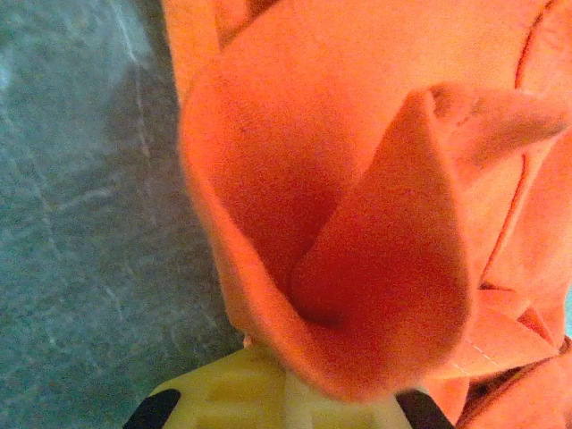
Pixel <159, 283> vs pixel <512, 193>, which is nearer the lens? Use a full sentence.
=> Of pixel <159, 283> and pixel <512, 193>, the one in front from the camera's view is pixel <159, 283>.
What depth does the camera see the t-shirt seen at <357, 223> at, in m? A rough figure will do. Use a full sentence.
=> The estimated depth of the t-shirt seen at <357, 223> from the camera is 0.07 metres.
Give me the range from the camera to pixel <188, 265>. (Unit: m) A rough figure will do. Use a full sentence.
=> Relative to the camera, pixel <188, 265> sits at a depth of 0.07 metres.
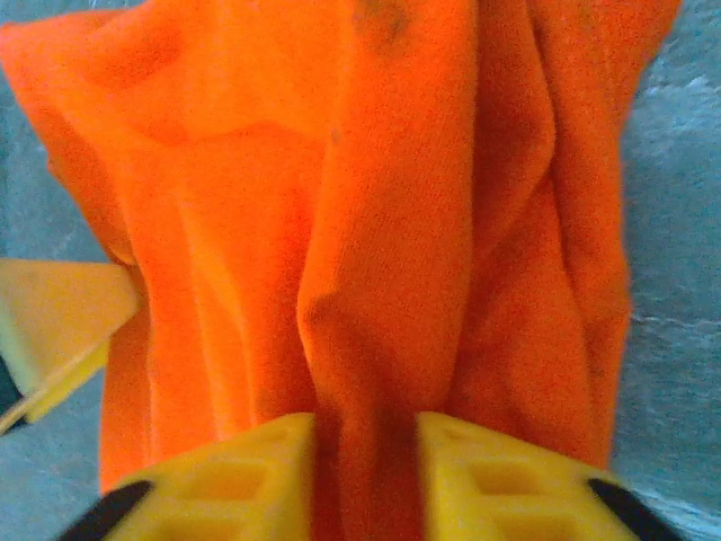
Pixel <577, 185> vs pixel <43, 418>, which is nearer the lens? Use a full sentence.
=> Of pixel <577, 185> and pixel <43, 418>, the one in front from the camera's view is pixel <577, 185>.
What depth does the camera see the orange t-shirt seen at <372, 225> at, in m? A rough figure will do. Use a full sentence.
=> The estimated depth of the orange t-shirt seen at <372, 225> from the camera is 0.09 metres.
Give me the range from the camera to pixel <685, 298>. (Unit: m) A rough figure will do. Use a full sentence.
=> Relative to the camera, pixel <685, 298> sits at a depth of 0.09 metres.
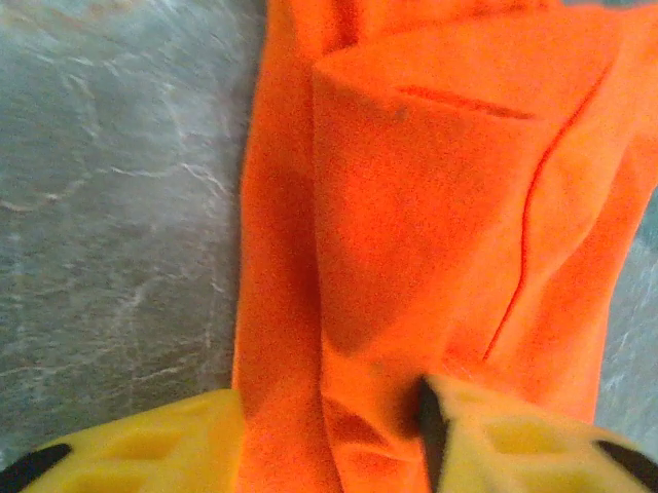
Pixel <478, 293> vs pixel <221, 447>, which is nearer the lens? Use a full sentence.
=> Of pixel <478, 293> and pixel <221, 447>, the one in front from the camera's view is pixel <221, 447>.
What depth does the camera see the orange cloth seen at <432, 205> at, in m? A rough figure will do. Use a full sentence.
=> The estimated depth of the orange cloth seen at <432, 205> from the camera is 0.10 metres.
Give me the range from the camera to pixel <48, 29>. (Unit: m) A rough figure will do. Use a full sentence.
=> Relative to the camera, pixel <48, 29> sits at a depth of 0.07 metres.
